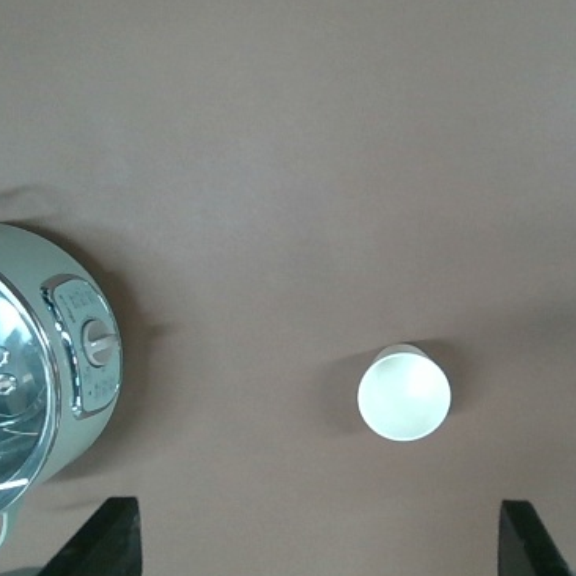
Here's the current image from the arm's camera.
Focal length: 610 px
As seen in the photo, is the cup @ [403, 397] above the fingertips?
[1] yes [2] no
1

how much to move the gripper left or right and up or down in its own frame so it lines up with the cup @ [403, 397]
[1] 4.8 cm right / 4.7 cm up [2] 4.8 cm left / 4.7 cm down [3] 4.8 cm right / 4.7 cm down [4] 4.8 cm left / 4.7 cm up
3

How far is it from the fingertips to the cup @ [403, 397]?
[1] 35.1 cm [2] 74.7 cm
1

